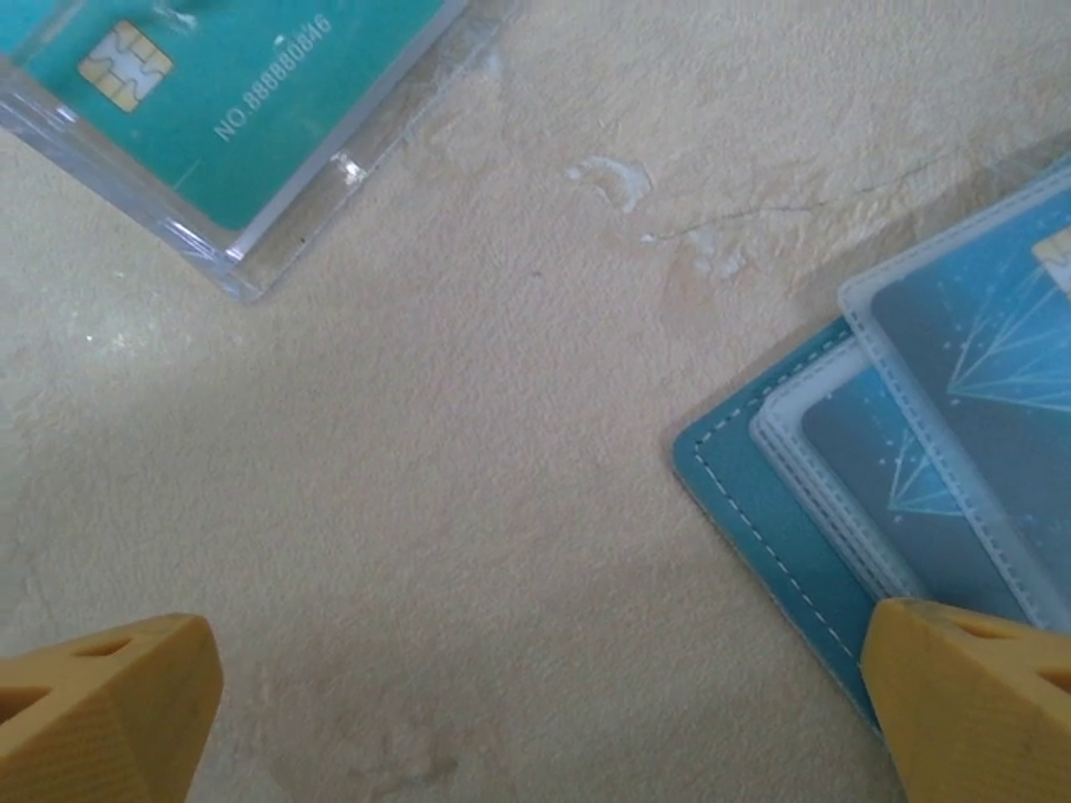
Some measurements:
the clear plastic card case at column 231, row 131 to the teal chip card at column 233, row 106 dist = 0.4 centimeters.
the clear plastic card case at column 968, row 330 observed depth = 9.5 centimeters.
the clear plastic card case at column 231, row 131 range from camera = 10.9 centimeters.
